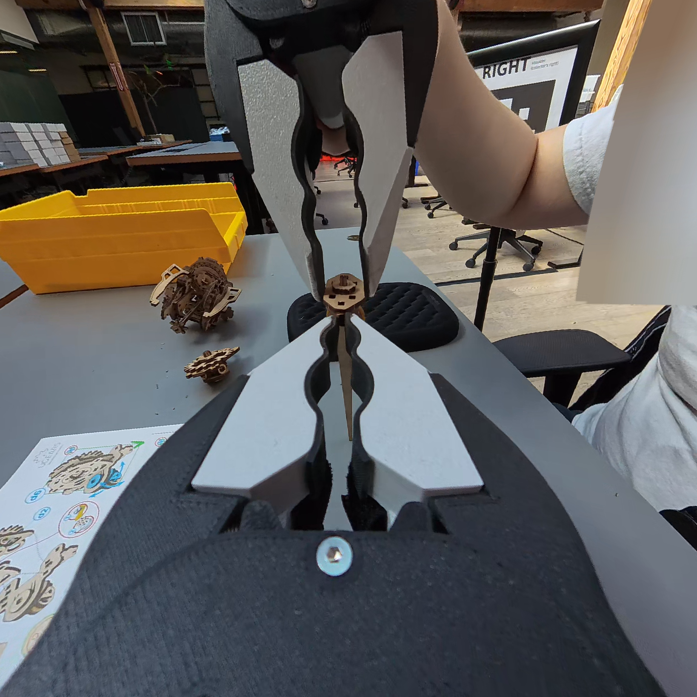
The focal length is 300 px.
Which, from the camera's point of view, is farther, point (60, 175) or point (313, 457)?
point (60, 175)

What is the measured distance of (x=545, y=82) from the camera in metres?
0.575

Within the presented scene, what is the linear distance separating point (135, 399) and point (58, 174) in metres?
3.337

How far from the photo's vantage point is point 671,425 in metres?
0.271

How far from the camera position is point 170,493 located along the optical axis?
0.208 ft

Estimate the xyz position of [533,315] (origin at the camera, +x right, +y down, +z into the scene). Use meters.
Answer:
(1.053, -0.187, 1.746)

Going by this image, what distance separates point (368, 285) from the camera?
146mm

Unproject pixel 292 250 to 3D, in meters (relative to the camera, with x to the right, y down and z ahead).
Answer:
(-0.027, -0.047, 0.145)

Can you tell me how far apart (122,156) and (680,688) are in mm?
4871

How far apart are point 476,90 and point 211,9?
0.192 meters

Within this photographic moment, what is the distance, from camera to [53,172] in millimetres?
2323

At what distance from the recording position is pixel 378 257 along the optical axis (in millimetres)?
141

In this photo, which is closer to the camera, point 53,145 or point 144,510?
point 144,510

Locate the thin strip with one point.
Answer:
[345, 374]

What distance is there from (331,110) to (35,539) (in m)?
0.289

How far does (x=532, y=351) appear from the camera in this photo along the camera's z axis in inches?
19.30

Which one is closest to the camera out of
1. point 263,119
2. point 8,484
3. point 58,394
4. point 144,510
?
point 144,510

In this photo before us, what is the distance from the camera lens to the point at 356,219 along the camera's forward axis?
3.399 m
